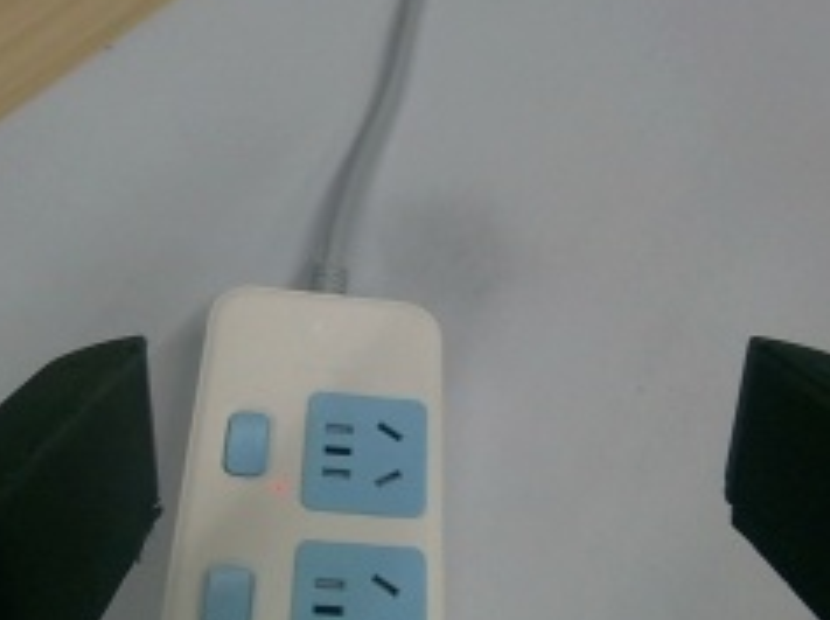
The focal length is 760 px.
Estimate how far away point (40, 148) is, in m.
0.28
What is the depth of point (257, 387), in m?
0.22
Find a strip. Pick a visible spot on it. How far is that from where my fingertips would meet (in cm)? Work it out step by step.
Where the fingertips would meet: pixel (439, 380), depth ~ 11.4 cm
Strip: pixel (323, 541), depth ~ 19.9 cm
Ahead = object depth - fingertip depth = 19.9 - 11.4 = 8.5 cm
Right of the fingertips ~ -2.3 cm
Down from the fingertips ~ 4.8 cm
Straight-line distance = sqrt(ahead**2 + right**2 + down**2) = sqrt(8.5**2 + (-2.3)**2 + 4.8**2) = 10.0 cm
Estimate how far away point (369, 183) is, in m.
0.29
